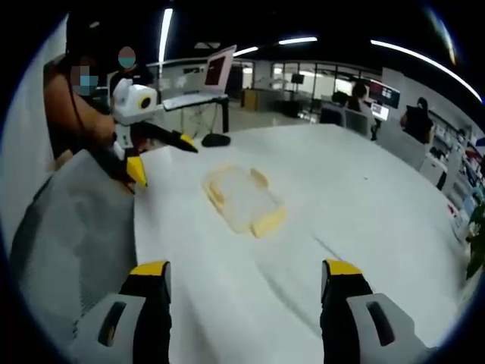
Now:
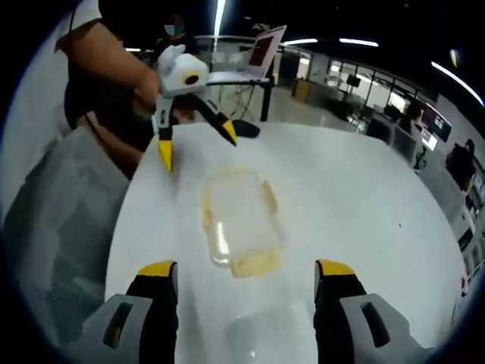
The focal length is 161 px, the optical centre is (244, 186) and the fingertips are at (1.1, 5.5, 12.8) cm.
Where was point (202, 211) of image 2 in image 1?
[209, 199]
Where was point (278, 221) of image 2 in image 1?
[272, 192]
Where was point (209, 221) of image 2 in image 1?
[221, 204]
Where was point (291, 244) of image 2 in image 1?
[288, 206]
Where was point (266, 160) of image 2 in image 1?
[245, 158]
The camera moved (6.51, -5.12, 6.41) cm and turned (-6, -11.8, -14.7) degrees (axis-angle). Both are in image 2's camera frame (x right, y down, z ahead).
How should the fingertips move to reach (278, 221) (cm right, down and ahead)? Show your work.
Same point in image 1: (272, 192)
Lens distortion: small
Corrected for the turn = (272, 192) rotated by (6, 11.8, 14.7) degrees = (307, 187)
Shift in y = 187 − 221 = -34 px
Pixels from centre = 187 − 186 = 1 px
Depth = (focal length × move down − pixels from centre × move ahead) / shift = (161 × (-5.12) − 1 × 6.41) / (-34) = (-824.32 − 6.41) / (-34) = -830.73 / (-34) = 24.4 cm
Right of the camera ≈ 5.3 cm
Down from the camera ≈ 5.4 cm
From the fingertips = (right, down, depth) − fingertips = (5.3, 5.4, 24.4) − (1.1, 5.5, 12.8) = (4.2, -0.1, 11.6) cm
Between the fingers? no
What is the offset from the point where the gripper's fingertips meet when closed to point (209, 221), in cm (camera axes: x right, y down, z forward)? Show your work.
Same point in image 1: (221, 204)
Lens distortion: small
Corrected for the turn = (221, 204) rotated by (6, 11.8, 14.7) degrees = (252, 185)
Shift in x = 252 − 209 = 43 px
Pixels from centre = 252 − 244 = 8 px
Depth = (focal length × move right − pixels from centre × move ahead) / shift = (161 × 6.51 − 8 × 6.41) / 43 = (1048.11 − 51.28) / 43 = 996.83 / 43 = 23.2 cm
Right of the camera ≈ -5.3 cm
Down from the camera ≈ 5.3 cm
From the fingertips = (right, down, depth) − fingertips = (-5.3, 5.3, 23.2) − (1.1, 5.5, 12.8) = (-6.4, -0.2, 10.4) cm
Between the fingers? no
